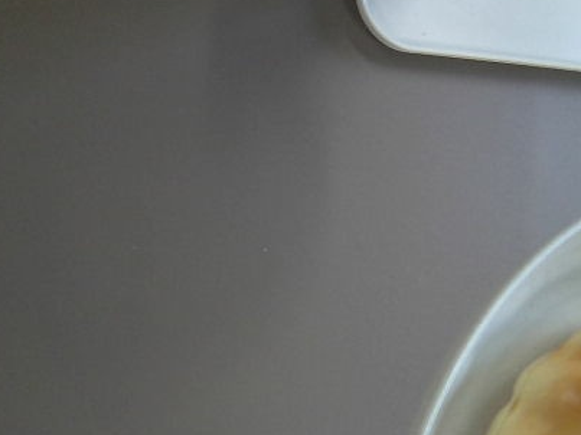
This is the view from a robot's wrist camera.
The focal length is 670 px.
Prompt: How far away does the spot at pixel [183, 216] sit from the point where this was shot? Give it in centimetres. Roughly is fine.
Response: 36

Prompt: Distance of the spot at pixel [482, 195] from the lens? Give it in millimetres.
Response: 427

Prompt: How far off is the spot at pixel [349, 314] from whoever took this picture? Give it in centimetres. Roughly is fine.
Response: 39

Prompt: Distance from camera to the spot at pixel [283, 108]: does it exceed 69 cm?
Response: no

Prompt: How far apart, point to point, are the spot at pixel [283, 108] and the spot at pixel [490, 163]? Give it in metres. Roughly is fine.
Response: 0.14

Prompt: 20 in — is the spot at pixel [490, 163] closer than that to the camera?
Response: yes

